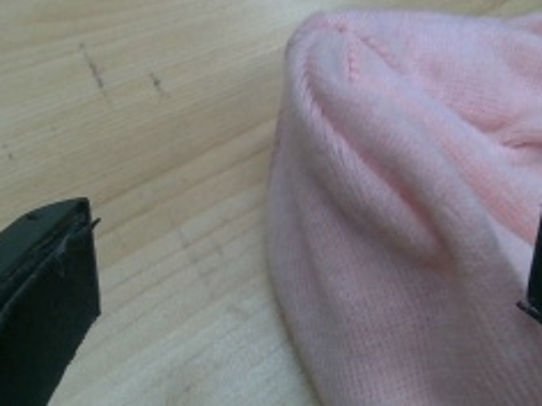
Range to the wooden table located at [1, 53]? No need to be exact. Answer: 21 cm
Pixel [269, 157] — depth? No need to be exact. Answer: 19 cm
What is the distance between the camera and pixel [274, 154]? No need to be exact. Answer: 18 cm
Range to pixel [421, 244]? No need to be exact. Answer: 12 cm
